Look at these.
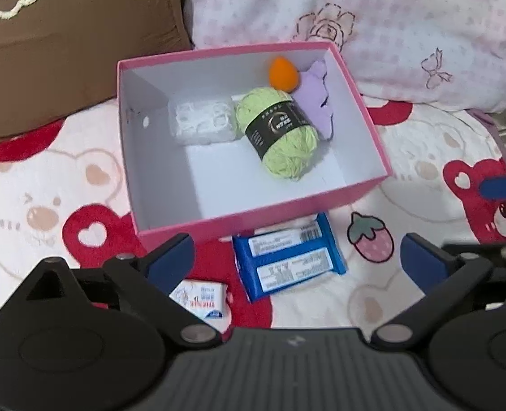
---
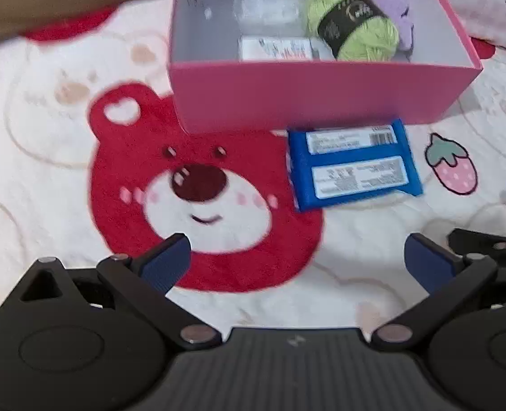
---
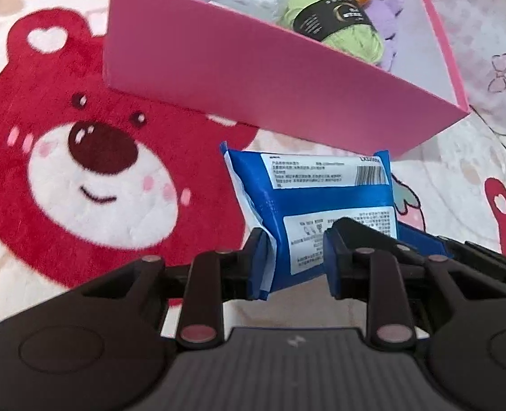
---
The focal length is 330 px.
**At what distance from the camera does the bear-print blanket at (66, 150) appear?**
21.0 cm

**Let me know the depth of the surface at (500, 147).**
44.3 cm

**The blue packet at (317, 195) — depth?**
16.5 cm

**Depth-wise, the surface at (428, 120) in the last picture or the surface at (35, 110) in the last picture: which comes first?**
the surface at (35, 110) in the last picture

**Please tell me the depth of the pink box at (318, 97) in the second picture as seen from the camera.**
28.3 cm

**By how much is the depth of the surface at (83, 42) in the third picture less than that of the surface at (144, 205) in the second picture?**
6.4 cm

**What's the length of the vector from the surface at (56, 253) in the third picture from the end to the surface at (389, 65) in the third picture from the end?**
55.9 cm

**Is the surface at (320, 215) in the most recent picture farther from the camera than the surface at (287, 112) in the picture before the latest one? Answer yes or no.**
no

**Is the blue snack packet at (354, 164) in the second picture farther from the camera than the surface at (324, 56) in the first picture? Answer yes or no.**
no

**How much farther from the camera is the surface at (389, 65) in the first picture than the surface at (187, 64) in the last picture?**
26.6 cm

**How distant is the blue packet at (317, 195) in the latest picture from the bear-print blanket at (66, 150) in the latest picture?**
17.3 cm

